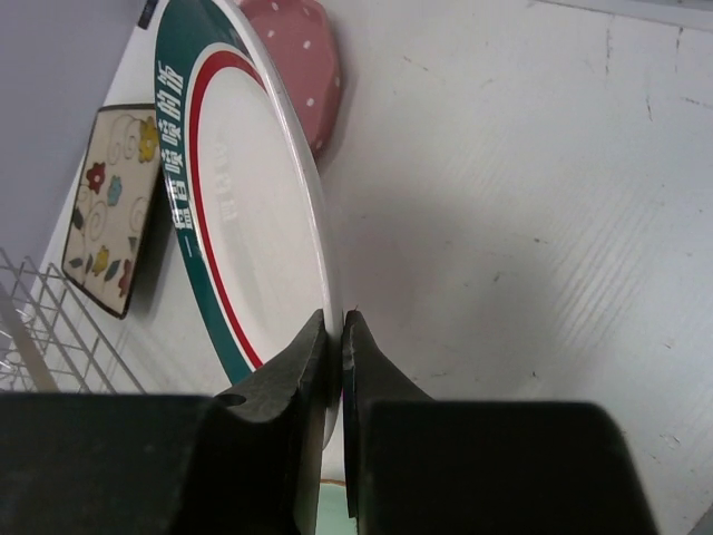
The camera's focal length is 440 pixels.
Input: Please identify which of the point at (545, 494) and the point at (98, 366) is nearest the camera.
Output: The point at (545, 494).
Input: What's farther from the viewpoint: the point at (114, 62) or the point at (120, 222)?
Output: The point at (114, 62).
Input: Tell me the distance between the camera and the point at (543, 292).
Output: 0.228 m.
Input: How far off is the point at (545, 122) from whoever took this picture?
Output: 0.239 m.
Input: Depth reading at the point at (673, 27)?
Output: 0.210 m.
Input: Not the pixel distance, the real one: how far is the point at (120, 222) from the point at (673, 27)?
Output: 0.487 m.
